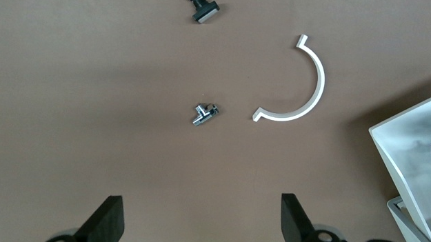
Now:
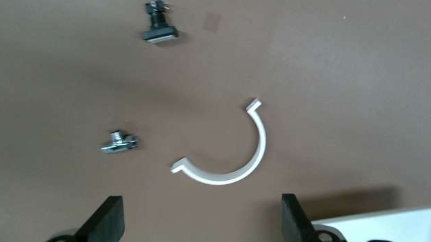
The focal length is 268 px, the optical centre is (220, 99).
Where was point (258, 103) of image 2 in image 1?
[305, 37]
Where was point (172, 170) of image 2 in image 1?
[254, 120]
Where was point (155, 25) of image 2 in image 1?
[199, 6]
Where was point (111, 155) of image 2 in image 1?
[201, 126]
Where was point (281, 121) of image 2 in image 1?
[330, 45]
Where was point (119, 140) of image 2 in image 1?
[203, 111]
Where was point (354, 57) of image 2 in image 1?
out of view
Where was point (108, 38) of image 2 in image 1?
[166, 33]
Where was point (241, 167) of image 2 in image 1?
[310, 97]
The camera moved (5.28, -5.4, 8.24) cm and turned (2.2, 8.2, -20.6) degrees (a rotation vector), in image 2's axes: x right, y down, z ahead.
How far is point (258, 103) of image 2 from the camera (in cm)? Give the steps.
In image 1: (305, 37)
Lens distortion: small
Corrected for the turn = (305, 37) rotated by (-2.2, -8.2, 20.6) degrees = (278, 75)
Disparity in y = 75 - 103 = -28 px
Pixels from centre = 75 - 99 = -24 px
Depth = (focal length × move down - pixels from centre × move ahead) / disparity = (268 × (-5.4) - (-24) × 8.24) / (-28) = (-1447.2 - (-197.76)) / (-28) = -1249.44 / (-28) = 44.6 cm
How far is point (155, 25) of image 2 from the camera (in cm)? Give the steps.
In image 1: (199, 6)
Lens distortion: small
Corrected for the turn = (199, 6) rotated by (-2.2, -8.2, 20.6) degrees = (194, 8)
Disparity in x = 194 - 155 = 39 px
Pixels from centre = 194 - 220 = -26 px
Depth = (focal length × move right - pixels from centre × move ahead) / disparity = (268 × 5.28 - (-26) × 8.24) / 39 = (1415.04 - (-214.24)) / 39 = 1629.28 / 39 = 41.8 cm
